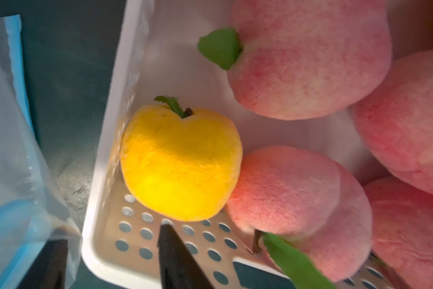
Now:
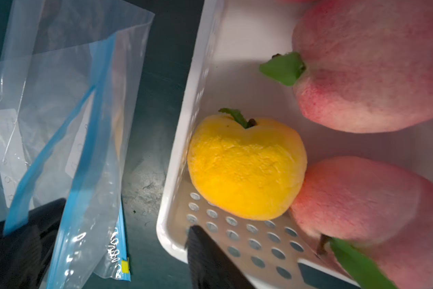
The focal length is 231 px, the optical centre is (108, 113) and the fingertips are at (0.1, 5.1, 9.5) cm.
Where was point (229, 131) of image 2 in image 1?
[164, 122]
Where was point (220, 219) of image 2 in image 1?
[156, 223]
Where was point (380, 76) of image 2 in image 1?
[317, 55]
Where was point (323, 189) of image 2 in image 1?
[258, 182]
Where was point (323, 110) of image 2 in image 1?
[261, 94]
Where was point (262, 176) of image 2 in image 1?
[200, 172]
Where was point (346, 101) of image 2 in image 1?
[283, 83]
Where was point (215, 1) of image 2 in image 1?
out of view
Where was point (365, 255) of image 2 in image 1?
[297, 249]
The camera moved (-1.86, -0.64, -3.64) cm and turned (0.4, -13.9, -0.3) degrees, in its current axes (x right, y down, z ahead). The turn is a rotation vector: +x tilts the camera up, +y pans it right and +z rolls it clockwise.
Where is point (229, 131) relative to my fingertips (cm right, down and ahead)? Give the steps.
Same point in image 1: (164, 122)
Lens distortion: small
Without the rotation = (164, 122) rotated by (-0.4, 13.9, 0.3) degrees = (228, 125)
Parallax in y = 125 - 131 = -6 px, too small to triangulate
Depth ≈ 16.3 cm
Right of the camera = (x - centre x) · depth / focal length = (229 - 108) · 16.3 / 231 = 8.5 cm
Down from the camera = (y - centre y) · depth / focal length = (131 - 113) · 16.3 / 231 = 1.3 cm
Offset = (right, down, depth) - fingertips = (8.5, 1.3, 16.3) - (0.1, 5.1, 9.5) = (8.4, -3.8, 6.8) cm
If I closed now, would that point be between the fingertips? no
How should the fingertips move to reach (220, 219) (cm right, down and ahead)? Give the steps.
Same point in image 1: (156, 223)
Lens distortion: small
Without the rotation = (156, 223) rotated by (-0.4, 13.9, 0.3) degrees = (219, 235)
Parallax in y = 235 - 219 = 16 px
Pixels from centre = 235 - 113 = 122 px
Depth = (focal length · move down - pixels from centre · move ahead) / parallax = (231 · (-0.64) - 122 · (-3.64)) / 16 = (-147.84 - (-444.08)) / 16 = 296.24 / 16 = 18.5 cm
Right of the camera ≈ 9.0 cm
Down from the camera ≈ 8.0 cm
Offset = (right, down, depth) - fingertips = (9.0, 8.0, 18.5) - (0.1, 5.1, 9.5) = (8.9, 2.9, 9.0) cm
If I closed now, would that point be between the fingertips? no
